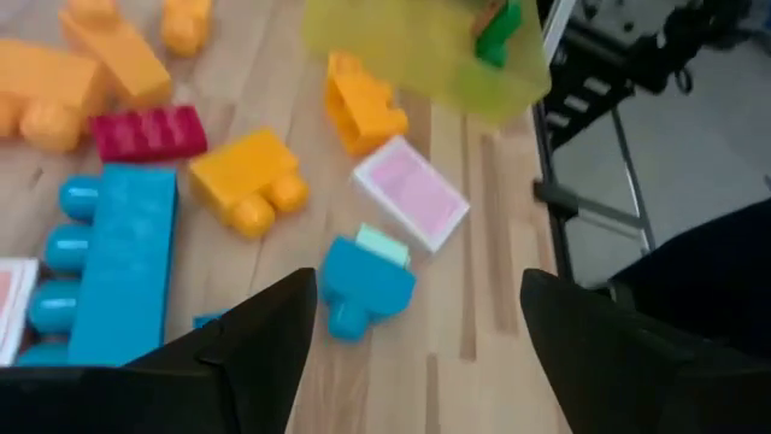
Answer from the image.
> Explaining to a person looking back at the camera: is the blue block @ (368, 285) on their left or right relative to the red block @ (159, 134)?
left
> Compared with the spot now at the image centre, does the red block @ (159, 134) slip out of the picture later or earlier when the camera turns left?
later
